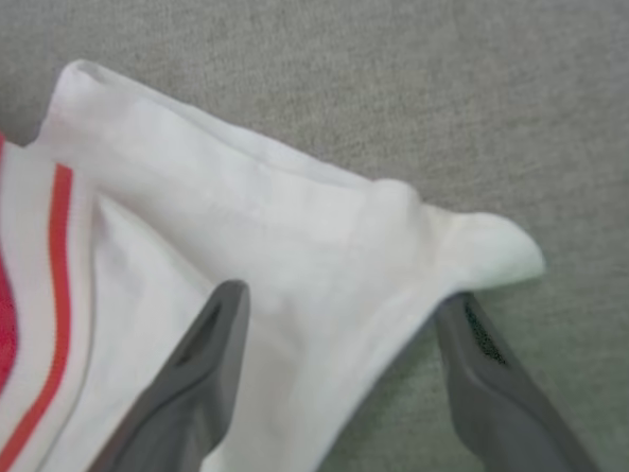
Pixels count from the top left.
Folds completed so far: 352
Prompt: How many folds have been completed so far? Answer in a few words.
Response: 352 folds

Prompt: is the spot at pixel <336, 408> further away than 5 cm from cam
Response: Yes

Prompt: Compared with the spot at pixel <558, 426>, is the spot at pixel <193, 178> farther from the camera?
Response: Yes

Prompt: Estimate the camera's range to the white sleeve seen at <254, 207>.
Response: About 13.4 cm

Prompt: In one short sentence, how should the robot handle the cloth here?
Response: Pinch a fold gently and lift it slowly so that it doesn't slip or bunch up.

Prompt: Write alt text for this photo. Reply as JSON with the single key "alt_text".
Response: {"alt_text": "Two dark gripper fingers over a crumpled white cloth with red stripes on a grey surface"}

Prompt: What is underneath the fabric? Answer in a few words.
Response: A grey, woven-looking surface

